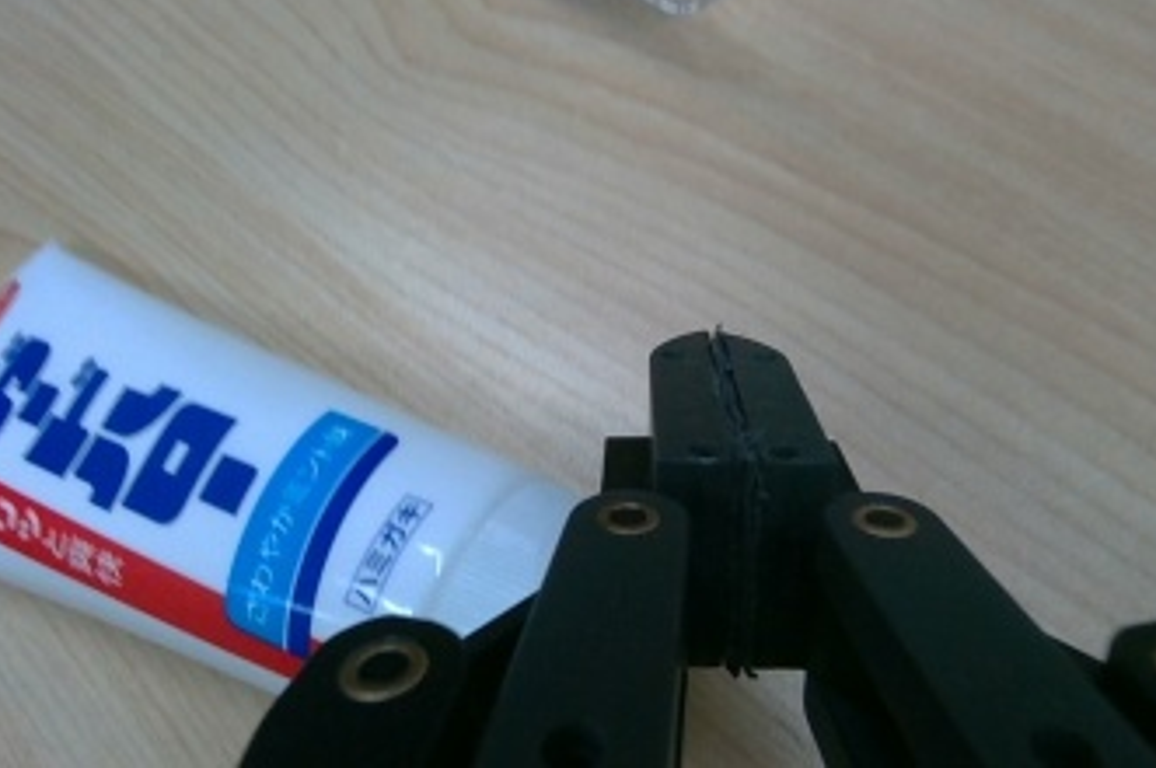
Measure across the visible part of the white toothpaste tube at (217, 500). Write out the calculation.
Real size ~ 4.7 cm
Endpoints: (153, 636), (285, 359)
Size in pixels = sqrt((285 - 153)**2 + (636 - 359)**2) = 307 px
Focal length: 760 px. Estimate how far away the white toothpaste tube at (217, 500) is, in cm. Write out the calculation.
Distance from the camera = focal length * real size / size in pixels = 760 * 4.7 / 307 = 11.6 cm
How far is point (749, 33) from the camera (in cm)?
17.8
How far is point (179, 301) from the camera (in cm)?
15.7
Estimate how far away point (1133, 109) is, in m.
0.163
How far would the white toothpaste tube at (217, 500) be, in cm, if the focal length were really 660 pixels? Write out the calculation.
Distance from the camera = focal length * real size / size in pixels = 660 * 4.7 / 307 = 10.1 cm
